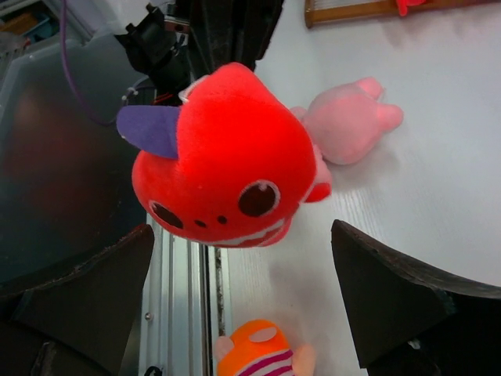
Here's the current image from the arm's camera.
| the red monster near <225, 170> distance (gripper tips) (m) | 0.03 |
